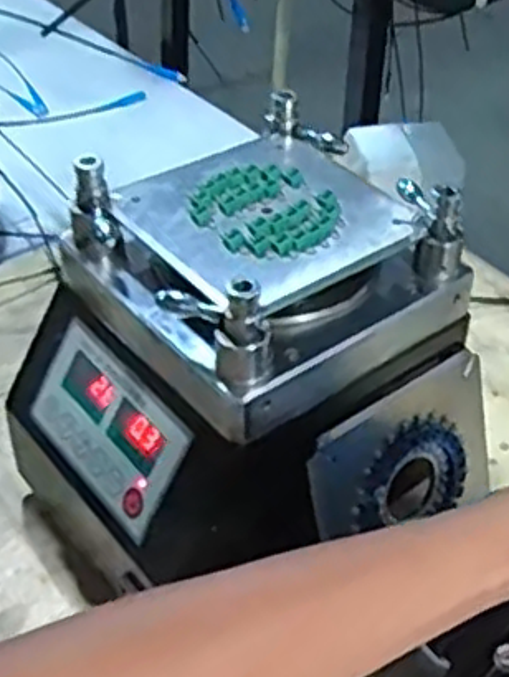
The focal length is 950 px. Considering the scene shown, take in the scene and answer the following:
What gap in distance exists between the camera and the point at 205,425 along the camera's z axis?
60.2 centimetres

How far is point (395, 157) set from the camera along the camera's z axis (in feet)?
3.447

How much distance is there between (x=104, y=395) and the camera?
68.2 cm

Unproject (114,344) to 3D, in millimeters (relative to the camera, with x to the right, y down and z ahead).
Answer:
(-96, 3, 671)

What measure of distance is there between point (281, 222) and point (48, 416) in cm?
23.1

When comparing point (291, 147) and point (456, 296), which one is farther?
point (291, 147)

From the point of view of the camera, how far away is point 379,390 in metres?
0.664

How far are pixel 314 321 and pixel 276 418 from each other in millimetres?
73

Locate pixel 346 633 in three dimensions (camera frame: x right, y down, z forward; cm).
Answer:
(3.4, 10.7, 35.3)

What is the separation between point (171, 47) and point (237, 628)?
1.408 metres

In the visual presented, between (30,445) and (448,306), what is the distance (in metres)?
0.360

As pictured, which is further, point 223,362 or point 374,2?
point 374,2

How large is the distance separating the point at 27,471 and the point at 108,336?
0.610 feet

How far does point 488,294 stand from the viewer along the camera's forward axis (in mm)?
1010

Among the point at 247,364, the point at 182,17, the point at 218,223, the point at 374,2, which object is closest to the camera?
the point at 247,364

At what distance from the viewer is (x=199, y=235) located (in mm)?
634

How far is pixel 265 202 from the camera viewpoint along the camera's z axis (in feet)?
2.175

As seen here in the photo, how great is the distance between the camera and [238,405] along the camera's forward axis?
58.0cm

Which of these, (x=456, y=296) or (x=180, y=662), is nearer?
(x=180, y=662)

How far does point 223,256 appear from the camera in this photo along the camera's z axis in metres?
0.618

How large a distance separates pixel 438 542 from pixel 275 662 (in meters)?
0.074

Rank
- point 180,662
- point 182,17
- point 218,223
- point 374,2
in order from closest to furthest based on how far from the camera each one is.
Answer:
point 180,662 → point 218,223 → point 374,2 → point 182,17

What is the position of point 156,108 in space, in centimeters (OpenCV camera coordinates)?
(-14.3, -33.6, 137.2)
